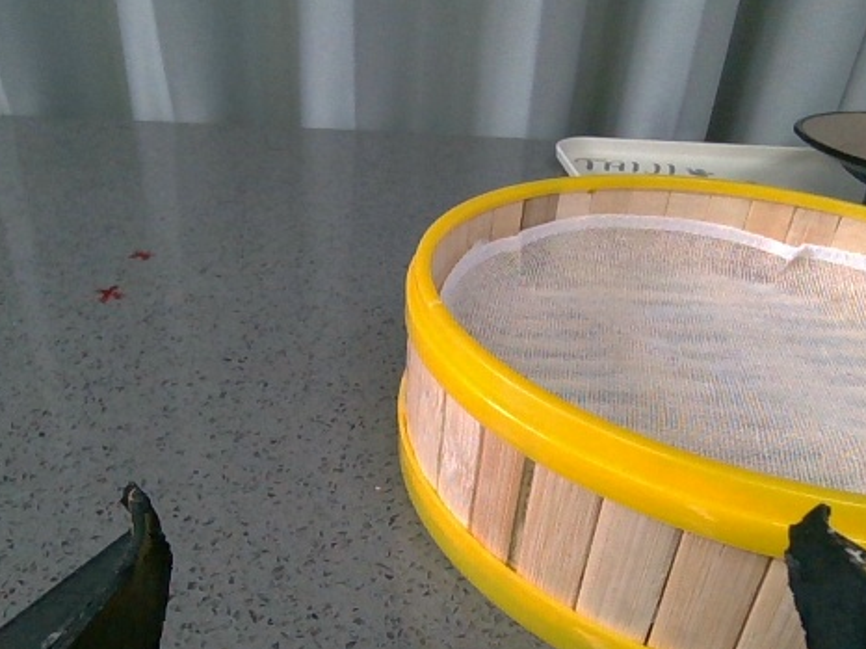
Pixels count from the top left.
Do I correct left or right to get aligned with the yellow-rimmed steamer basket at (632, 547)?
right
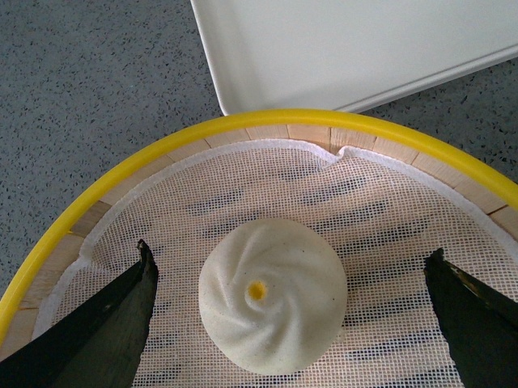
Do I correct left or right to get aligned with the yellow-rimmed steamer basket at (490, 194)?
right
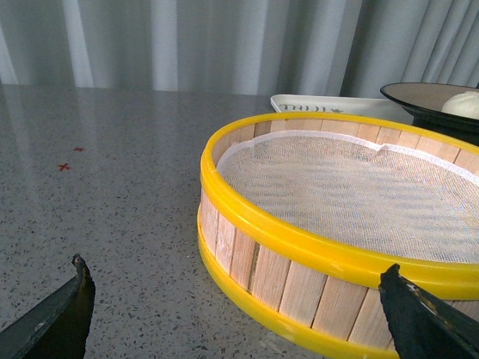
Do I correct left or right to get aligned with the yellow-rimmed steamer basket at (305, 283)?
right
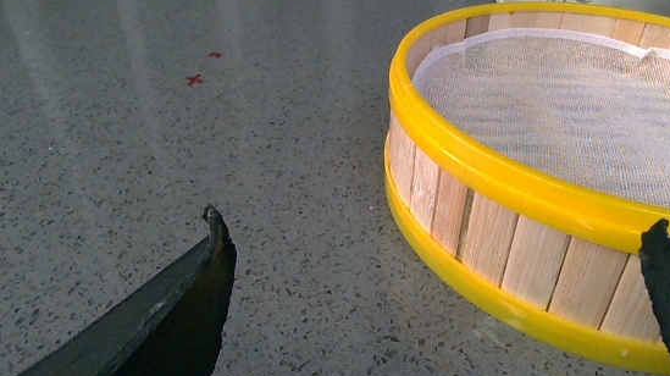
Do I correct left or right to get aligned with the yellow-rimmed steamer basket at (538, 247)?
right
